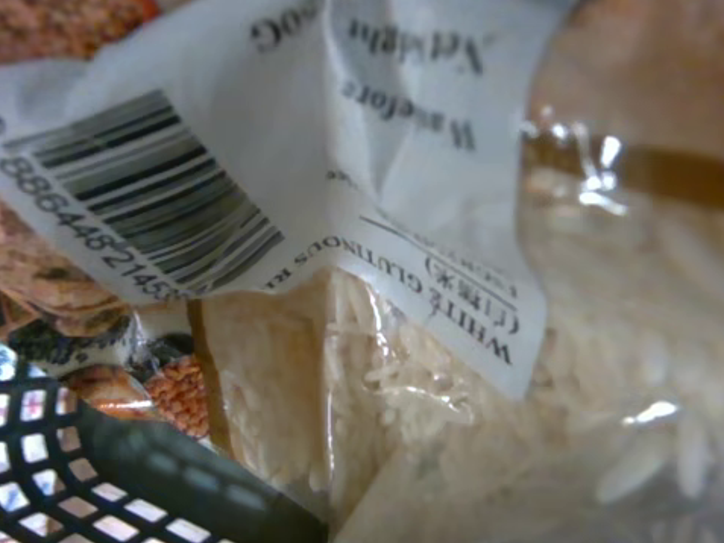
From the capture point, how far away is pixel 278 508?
31.6 cm

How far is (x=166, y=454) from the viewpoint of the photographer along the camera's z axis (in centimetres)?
35.3

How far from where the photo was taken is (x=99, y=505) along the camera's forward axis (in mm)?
323

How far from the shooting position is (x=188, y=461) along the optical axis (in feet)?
1.136

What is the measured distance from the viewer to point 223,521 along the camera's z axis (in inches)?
12.68

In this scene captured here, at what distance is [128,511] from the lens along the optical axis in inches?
12.74
